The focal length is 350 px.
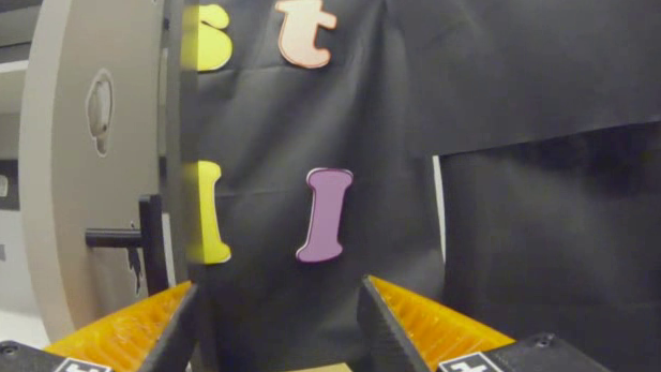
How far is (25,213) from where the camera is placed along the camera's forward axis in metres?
0.088

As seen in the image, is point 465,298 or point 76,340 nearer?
point 76,340

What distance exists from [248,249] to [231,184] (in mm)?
197

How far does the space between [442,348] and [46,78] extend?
179 millimetres

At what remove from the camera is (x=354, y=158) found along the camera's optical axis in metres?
0.950

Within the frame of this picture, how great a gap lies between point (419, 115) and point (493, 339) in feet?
2.903

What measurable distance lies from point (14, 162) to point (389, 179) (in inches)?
36.82

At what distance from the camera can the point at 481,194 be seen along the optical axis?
76.1cm

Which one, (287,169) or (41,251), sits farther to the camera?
(287,169)

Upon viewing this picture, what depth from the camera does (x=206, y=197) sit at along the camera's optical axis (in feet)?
2.668

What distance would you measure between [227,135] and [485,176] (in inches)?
25.37

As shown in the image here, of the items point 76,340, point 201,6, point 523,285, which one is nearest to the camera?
point 76,340

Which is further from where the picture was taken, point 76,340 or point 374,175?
point 374,175

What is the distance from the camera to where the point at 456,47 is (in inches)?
29.47

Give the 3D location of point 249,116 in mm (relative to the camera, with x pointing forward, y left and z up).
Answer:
(838, 207, 203)

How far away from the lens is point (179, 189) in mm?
329

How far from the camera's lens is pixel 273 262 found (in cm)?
89.4

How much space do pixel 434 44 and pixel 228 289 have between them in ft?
3.049

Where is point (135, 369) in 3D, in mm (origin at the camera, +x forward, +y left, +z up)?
(76, 53, -65)

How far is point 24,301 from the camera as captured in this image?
1.432 ft

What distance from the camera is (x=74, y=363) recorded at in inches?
2.45

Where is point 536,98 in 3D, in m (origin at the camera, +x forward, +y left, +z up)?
(0.587, -0.432, 0.183)

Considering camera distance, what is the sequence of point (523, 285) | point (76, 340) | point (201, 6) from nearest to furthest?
point (76, 340)
point (523, 285)
point (201, 6)
